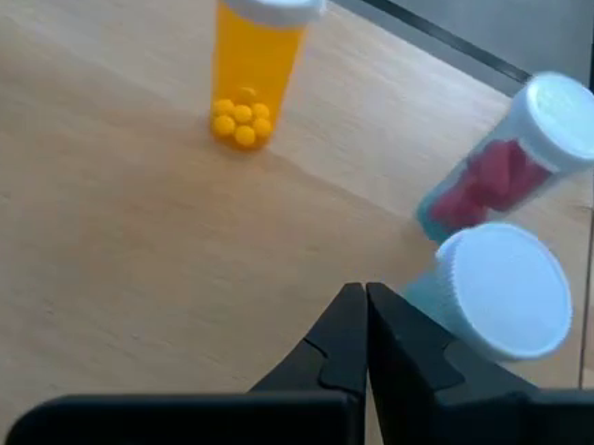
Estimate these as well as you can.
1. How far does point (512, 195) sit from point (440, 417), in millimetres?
Close to 86 mm.
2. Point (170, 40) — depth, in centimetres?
Looks like 16.5 cm.
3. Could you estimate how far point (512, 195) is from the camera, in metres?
I'd say 0.122 m.
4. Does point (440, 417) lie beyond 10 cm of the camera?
no
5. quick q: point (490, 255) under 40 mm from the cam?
no
